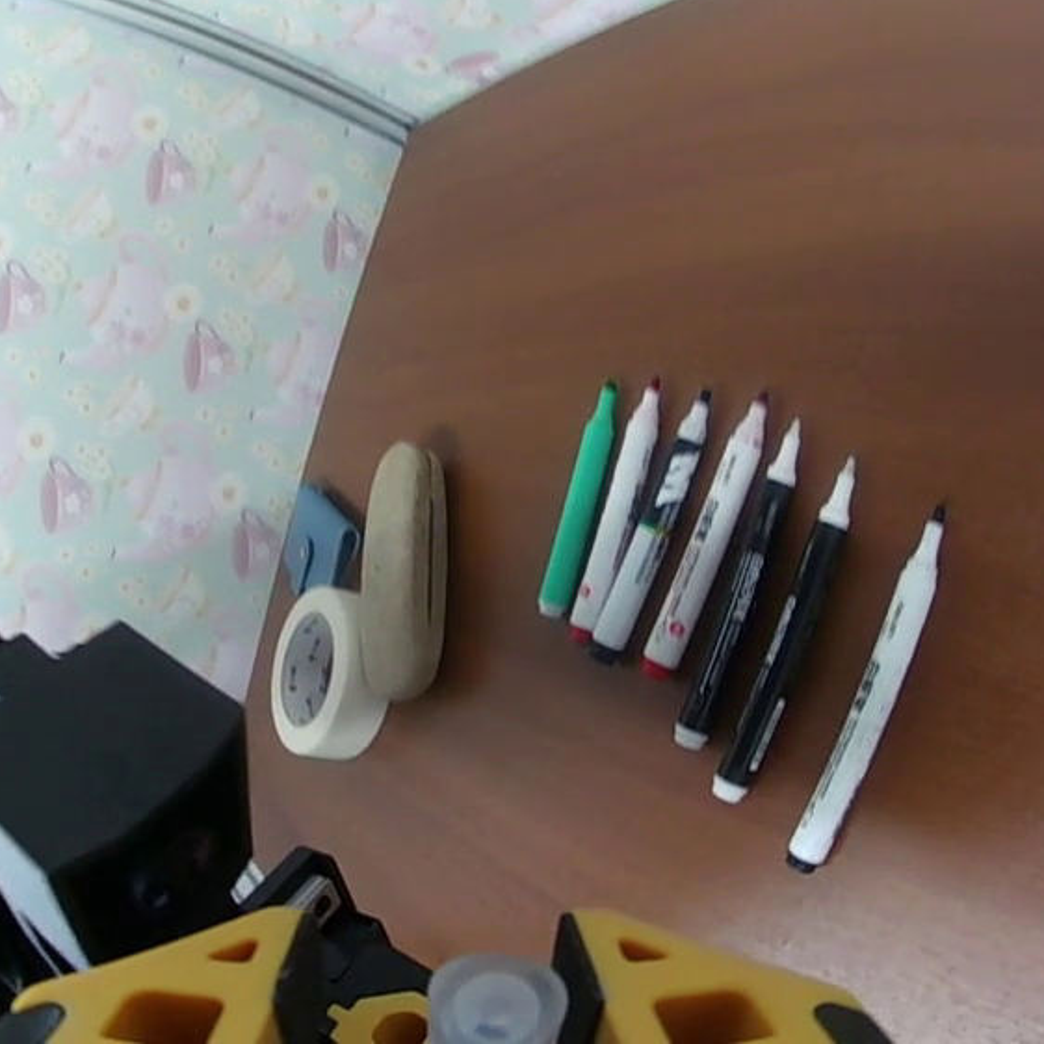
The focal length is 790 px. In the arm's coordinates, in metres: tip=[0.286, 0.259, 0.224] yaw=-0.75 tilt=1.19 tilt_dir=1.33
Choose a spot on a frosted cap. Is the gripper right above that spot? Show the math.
Frosted cap: at (487, 998)
Spot straight below the gripper: (947, 854)
Error right in the picture ≈ 0.009 m, ignoring height (the point only appears left of the landing spot because of the viewpoint)
Error up in the picture ≈ -0.008 m
Picture right, in the arm's axes = (cos(yaw), sin(yaw)) = (cos(-0.75), sin(-0.75)) = (0.732, -0.682)
Picture up, in the arm's axes = (-sin(yaw), cos(yaw)) = (0.682, 0.732)
Move = error right × picture right + error up × picture up = 0.009 × (0.732, -0.682) + (-0.008) × (0.682, 0.732) = (0.001, -0.012) m
Goal = tip + move = (0.286, 0.259) + (0.001, -0.012) = (0.287, 0.247) m
Distance to move = √(0.001² + (-0.012)²) = 0.012 m
Lined up (within 0.02 m)? 0.012 < 0.02, so yes
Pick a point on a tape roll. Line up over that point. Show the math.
Tape roll: at (327, 712)
Spot straight below the gripper: (947, 854)
Error right in the picture ≈ -0.353 m
Error up in the picture ≈ 0.126 m
Picture right, in the arm's axes = (cos(yaw), sin(yaw)) = (cos(-0.75), sin(-0.75)) = (0.732, -0.682)
Picture up, in the arm's axes = (-sin(yaw), cos(yaw)) = (0.682, 0.732)
Move = error right × picture right + error up × picture up = -0.353 × (0.732, -0.682) + 0.126 × (0.682, 0.732) = (-0.172, 0.333) m
Goal = tip + move = (0.286, 0.259) + (-0.172, 0.333) = (0.114, 0.592) m
Distance to move = √((-0.172)² + 0.333²) = 0.375 m
Lined up before the move (within 0.02 m)? 0.375 ≥ 0.02, so no
